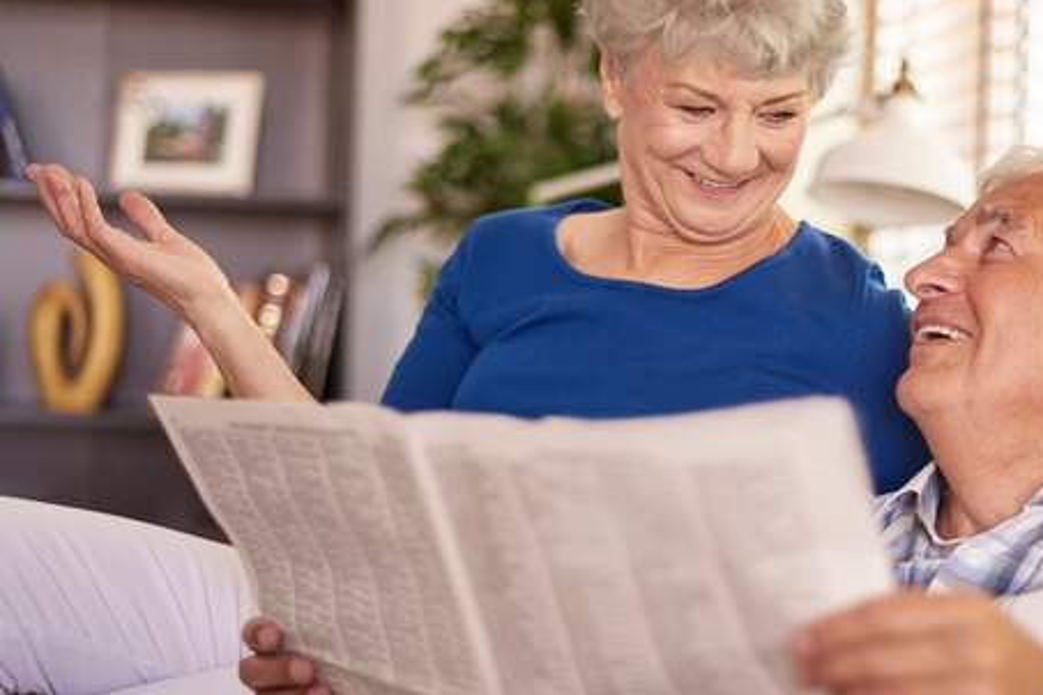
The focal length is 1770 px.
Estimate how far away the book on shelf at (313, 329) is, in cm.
374.1
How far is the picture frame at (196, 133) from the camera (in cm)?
387.9
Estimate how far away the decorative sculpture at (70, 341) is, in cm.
373.2
